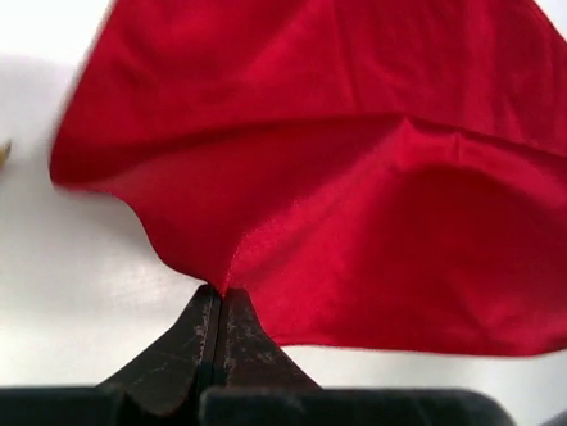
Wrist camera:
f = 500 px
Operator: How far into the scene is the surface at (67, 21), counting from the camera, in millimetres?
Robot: approximately 235 millimetres
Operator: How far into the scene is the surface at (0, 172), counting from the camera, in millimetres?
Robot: approximately 229 millimetres
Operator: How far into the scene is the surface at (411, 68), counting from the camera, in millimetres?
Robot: approximately 342 millimetres
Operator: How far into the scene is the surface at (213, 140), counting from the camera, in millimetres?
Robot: approximately 266 millimetres
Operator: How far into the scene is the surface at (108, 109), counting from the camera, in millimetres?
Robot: approximately 246 millimetres
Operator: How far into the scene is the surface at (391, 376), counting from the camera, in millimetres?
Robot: approximately 418 millimetres
